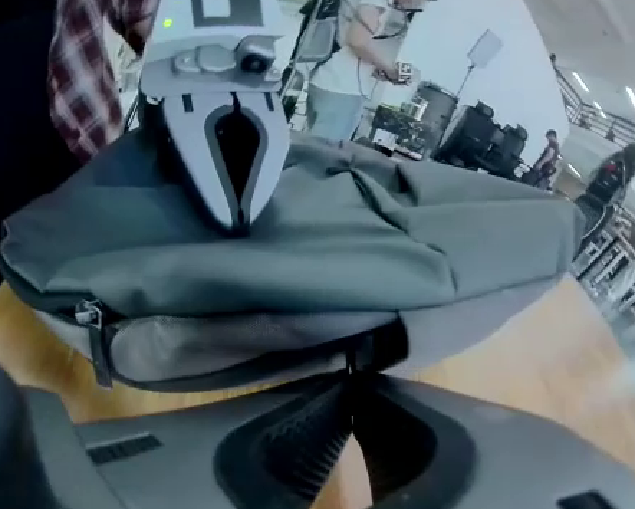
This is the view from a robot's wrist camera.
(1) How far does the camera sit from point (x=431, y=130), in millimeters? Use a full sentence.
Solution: Point (x=431, y=130) appears at a camera distance of 1280 millimeters.
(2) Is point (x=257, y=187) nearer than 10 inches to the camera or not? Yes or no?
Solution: yes
